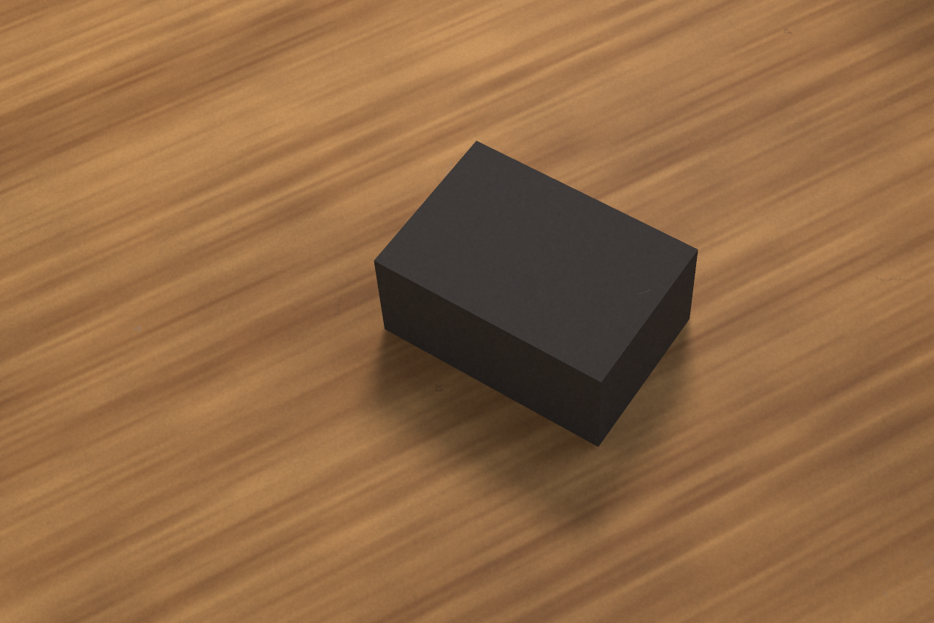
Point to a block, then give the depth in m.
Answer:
(536,290), 0.386 m

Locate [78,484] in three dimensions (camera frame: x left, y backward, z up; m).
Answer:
(0.094, -0.396, -0.042)

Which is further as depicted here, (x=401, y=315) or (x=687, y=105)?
(x=687, y=105)

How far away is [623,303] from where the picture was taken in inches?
15.08

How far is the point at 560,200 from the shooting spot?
1.315ft

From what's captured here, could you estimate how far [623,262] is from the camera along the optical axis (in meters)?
0.390

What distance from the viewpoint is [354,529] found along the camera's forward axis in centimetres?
38.6

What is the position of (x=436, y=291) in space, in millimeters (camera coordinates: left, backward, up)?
(7, -387, 5)

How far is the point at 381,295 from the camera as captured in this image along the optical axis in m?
0.405

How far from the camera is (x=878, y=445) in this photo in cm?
39.3

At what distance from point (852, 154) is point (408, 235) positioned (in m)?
0.130

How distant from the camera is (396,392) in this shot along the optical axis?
0.407m

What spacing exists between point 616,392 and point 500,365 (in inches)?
1.14

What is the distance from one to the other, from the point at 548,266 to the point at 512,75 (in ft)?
0.308

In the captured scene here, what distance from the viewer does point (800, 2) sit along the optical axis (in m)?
0.476

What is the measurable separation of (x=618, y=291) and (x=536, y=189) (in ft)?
0.119

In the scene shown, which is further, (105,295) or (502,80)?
(502,80)

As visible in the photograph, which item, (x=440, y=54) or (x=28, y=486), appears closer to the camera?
(x=28, y=486)
